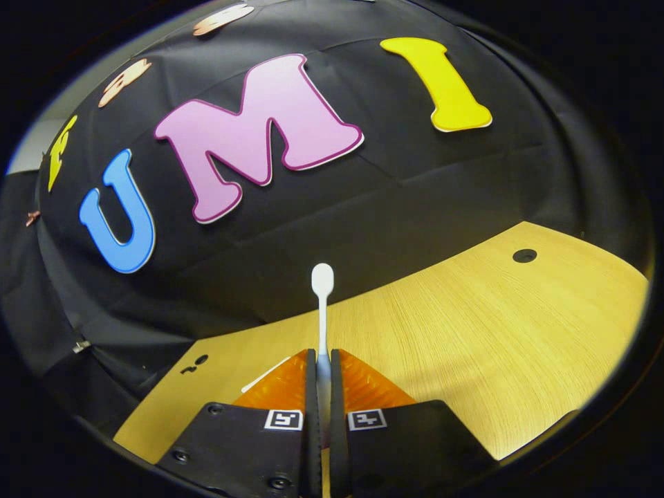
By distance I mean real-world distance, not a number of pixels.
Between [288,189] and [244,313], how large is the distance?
376 mm

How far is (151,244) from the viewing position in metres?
0.395

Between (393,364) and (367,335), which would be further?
(367,335)

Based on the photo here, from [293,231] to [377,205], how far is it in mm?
167

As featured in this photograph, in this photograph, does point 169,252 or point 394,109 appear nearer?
point 394,109

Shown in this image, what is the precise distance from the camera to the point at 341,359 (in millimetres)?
121

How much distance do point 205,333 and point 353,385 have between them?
672 millimetres

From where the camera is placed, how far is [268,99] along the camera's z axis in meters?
0.301

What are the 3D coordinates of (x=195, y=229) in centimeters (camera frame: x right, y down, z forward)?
(-28.3, -4.9, 39.7)

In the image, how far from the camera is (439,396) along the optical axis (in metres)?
0.176

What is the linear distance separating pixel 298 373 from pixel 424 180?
1.337 ft

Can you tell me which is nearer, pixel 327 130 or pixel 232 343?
pixel 327 130

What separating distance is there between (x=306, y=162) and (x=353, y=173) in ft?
0.279

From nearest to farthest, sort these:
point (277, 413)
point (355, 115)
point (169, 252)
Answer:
point (277, 413) → point (355, 115) → point (169, 252)

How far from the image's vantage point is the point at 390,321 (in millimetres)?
361

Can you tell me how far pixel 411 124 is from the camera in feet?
1.086

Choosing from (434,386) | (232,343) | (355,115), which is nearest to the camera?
(434,386)

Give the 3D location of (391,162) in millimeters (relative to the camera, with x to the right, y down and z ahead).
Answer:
(108, -178, 364)

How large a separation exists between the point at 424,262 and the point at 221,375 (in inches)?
21.48

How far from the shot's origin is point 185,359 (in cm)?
52.1

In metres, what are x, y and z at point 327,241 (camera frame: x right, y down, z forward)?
(-0.009, -0.016, 0.431)

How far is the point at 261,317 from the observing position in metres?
0.532

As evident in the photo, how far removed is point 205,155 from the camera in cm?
33.3
